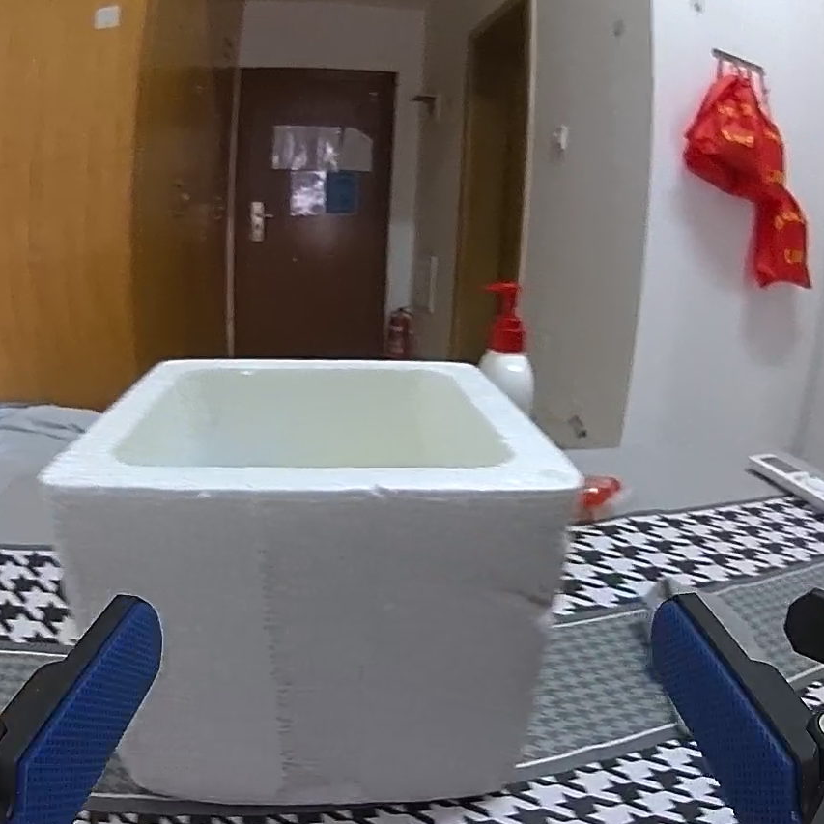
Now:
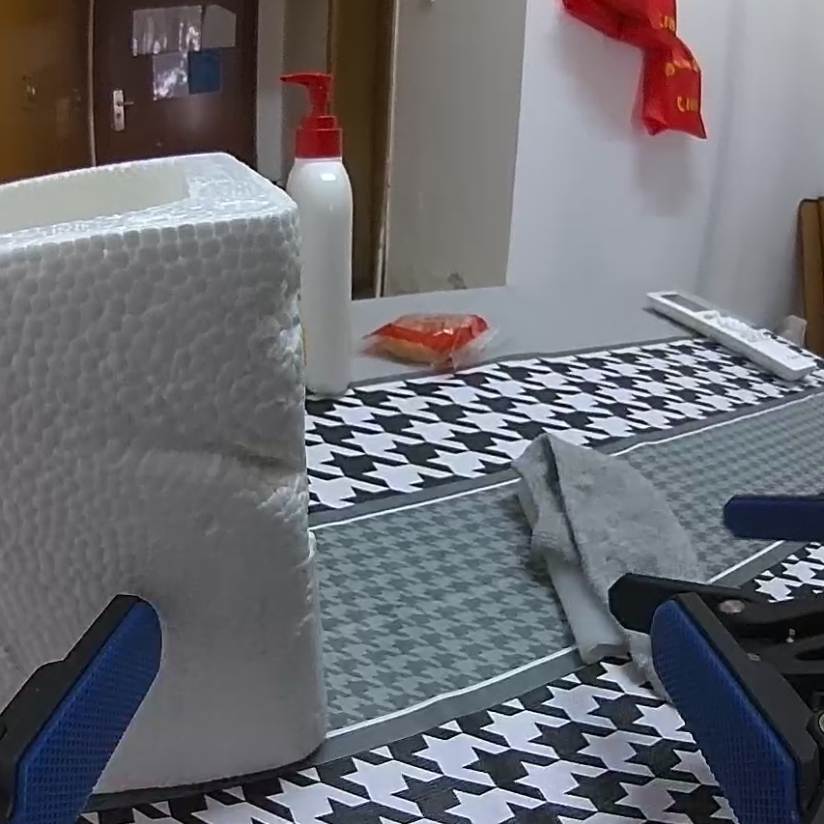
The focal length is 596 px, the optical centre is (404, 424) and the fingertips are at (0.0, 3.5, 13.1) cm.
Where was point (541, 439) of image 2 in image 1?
[661, 580]
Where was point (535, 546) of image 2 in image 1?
[655, 658]
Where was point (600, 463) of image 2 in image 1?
[703, 601]
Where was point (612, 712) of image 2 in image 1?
[699, 765]
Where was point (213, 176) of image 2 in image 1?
[511, 427]
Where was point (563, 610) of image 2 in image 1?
[670, 700]
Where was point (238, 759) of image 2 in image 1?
[458, 780]
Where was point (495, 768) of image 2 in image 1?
[621, 792]
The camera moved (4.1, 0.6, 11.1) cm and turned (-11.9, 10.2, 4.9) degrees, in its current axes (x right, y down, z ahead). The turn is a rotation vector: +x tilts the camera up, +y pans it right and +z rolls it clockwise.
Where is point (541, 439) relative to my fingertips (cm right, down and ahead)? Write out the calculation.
Same point in image 1: (661, 580)
Lens distortion: too large to triangulate
Depth by eye ≈ 28.2 cm
Right of the camera = (x - centre x) * depth / focal length = (541 - 404) * 28.2 / 596 = 6.5 cm
Down from the camera = (y - centre y) * depth / focal length = (439 - 424) * 28.2 / 596 = 0.7 cm
From the fingertips = (right, down, depth) - fingertips = (6.5, 0.7, 28.2) - (0.0, 3.5, 13.1) = (6.5, -2.8, 15.1) cm
If I closed now, would that point be between the fingertips? no
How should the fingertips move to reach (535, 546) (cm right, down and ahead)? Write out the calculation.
Same point in image 1: (655, 658)
Lens distortion: too large to triangulate
Depth by eye ≈ 24.5 cm
Right of the camera ≈ 5.6 cm
Down from the camera ≈ 5.2 cm
From the fingertips = (right, down, depth) - fingertips = (5.6, 5.2, 24.5) - (0.0, 3.5, 13.1) = (5.6, 1.7, 11.4) cm
If I closed now, would that point be between the fingertips? no
